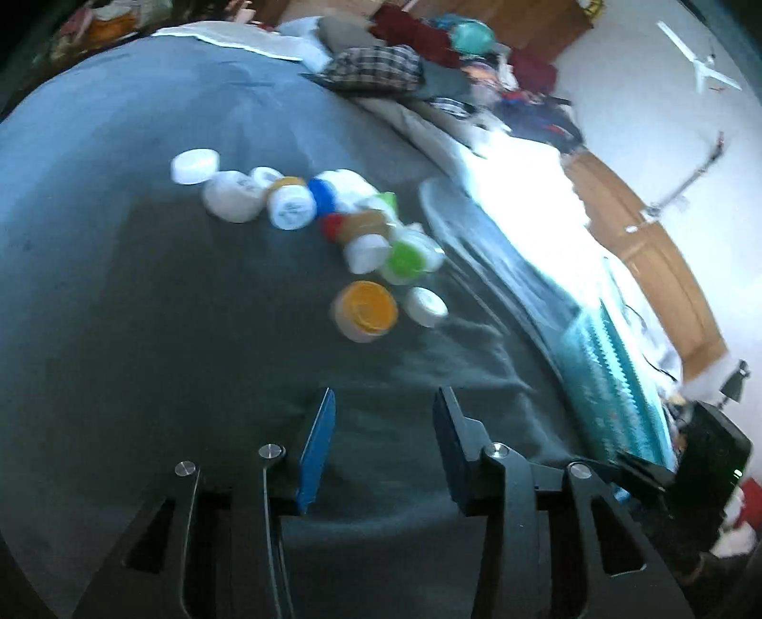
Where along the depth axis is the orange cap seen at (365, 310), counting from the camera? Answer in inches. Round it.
7in.
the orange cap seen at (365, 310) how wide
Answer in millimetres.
Approximately 37mm.
